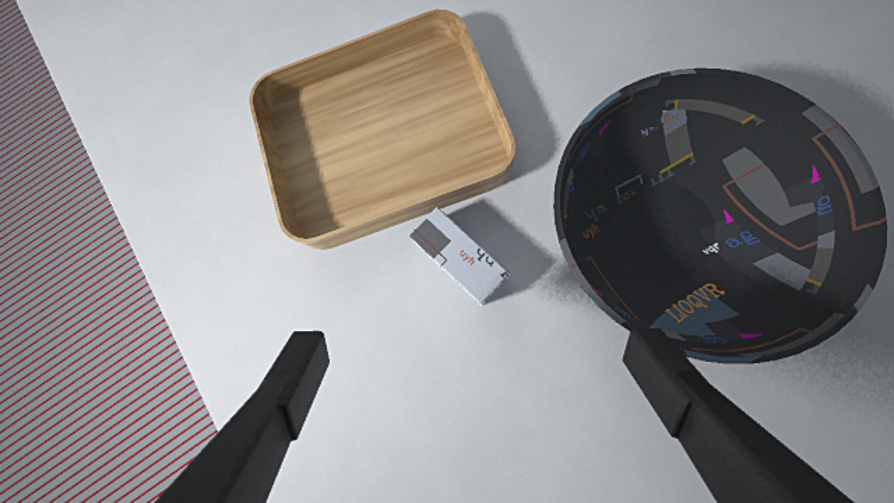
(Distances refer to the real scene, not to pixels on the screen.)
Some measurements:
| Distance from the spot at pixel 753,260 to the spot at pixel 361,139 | 8.8 inches |
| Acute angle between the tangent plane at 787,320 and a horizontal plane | 58 degrees |
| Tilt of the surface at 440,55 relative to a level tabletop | 0 degrees |
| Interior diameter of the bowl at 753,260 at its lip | 4.9 inches |
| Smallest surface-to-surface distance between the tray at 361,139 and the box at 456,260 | 0.2 inches |
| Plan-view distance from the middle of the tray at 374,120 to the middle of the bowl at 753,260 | 6.7 inches |
